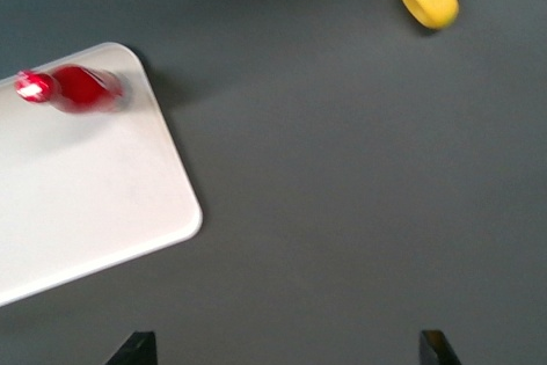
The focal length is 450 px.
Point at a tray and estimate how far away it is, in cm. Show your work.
Location: (52, 196)
Edges: (4, 80), (76, 278)
Apparent size = sqrt((76 - 4)**2 + (278 - 80)**2) = 211 px
Actual size ~ 27.1 cm
Distance from the camera = focal length * actual size / apparent size = 450 * 27.1 / 211 = 57.8 cm
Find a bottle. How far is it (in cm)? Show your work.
Location: (70, 87)
Edges: (69, 65), (69, 111)
Apparent size = 111 - 65 = 46 px
Actual size ~ 4.7 cm
Distance from the camera = focal length * actual size / apparent size = 450 * 4.7 / 46 = 46.0 cm
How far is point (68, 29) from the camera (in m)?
0.553
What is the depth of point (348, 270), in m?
0.620
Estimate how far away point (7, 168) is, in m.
0.572
